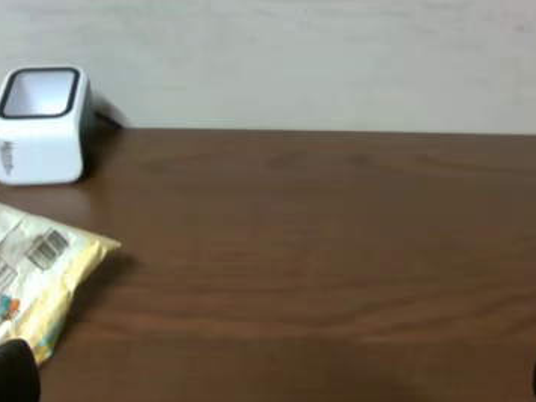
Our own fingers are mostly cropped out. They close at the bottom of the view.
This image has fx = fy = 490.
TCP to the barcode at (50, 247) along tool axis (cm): 18.5
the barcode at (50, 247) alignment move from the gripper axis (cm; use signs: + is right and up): [-13.9, -7.4]
